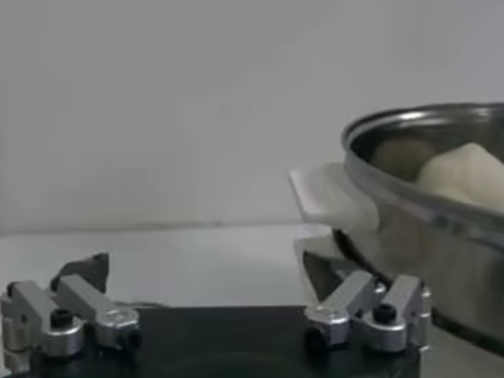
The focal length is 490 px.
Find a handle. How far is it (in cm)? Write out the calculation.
Location: (334, 205)
Edge pixels: (299, 206), (363, 195)
Size in the image = √((363 − 299)² + (206 − 195)²) = 65 px
Physical size ≈ 4.1 cm
Distance from the camera = focal length × physical size / size in the image = 490 × 4.1 / 65 = 30.9 cm
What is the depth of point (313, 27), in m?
0.644
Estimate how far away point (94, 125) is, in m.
0.677
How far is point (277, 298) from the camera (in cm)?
54.3
